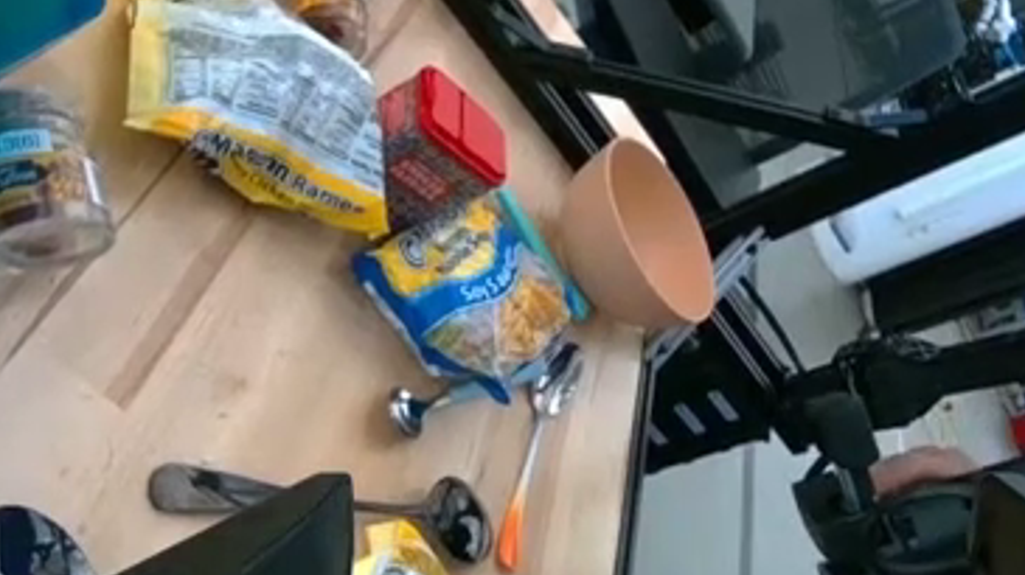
Query: Disregarding distance from the camera, which is smaller: the ramen packet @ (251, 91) or the spice jar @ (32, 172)?
Result: spice jar
Query: With the spice jar as the goal, is the required motion of the ramen packet to the left or to the right in the image?
Result: left
